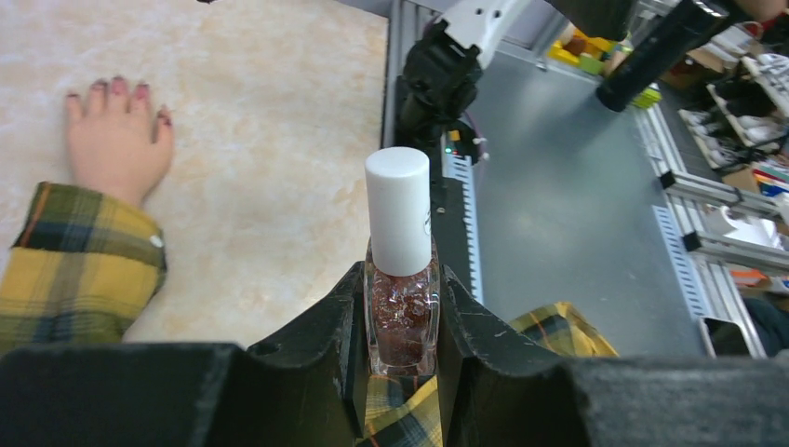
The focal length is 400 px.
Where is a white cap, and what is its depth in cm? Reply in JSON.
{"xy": [398, 165], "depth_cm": 9.4}
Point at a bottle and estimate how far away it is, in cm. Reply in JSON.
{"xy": [401, 261], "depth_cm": 10.6}
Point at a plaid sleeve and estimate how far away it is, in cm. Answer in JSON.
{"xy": [86, 269], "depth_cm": 29.9}
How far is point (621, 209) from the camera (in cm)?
63.8
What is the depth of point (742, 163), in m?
2.410
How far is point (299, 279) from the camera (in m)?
0.411
